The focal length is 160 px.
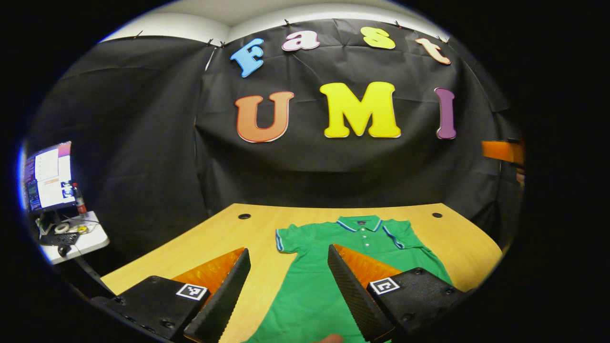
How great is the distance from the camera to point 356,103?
52.9 centimetres

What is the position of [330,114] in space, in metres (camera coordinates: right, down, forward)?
(0.105, -0.272, 0.563)

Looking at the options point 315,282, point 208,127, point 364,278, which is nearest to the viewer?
point 364,278

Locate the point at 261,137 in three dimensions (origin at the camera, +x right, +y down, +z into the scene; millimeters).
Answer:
(-191, -182, 645)

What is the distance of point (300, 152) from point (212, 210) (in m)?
0.636

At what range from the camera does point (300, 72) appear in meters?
0.562

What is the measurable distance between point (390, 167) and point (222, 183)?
0.815 meters

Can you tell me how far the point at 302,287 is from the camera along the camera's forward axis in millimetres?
216

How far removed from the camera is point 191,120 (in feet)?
1.881

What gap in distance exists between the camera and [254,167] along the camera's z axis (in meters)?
0.696

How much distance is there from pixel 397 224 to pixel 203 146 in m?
0.931

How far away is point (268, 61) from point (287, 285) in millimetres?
999

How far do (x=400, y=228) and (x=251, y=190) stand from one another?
660 millimetres

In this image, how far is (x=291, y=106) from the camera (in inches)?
23.61

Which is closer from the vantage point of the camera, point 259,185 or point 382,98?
point 382,98

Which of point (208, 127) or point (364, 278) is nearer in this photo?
point (364, 278)

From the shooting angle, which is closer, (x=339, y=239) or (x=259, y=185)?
(x=339, y=239)

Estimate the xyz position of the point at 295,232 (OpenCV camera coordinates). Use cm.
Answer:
(-2.5, 18.6, 39.5)

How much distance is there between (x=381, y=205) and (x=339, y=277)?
590 millimetres

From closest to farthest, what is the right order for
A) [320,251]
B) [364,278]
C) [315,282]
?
[364,278] < [315,282] < [320,251]

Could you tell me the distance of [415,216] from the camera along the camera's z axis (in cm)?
42.4

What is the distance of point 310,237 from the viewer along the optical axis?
0.381 m

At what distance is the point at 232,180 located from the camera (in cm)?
73.6
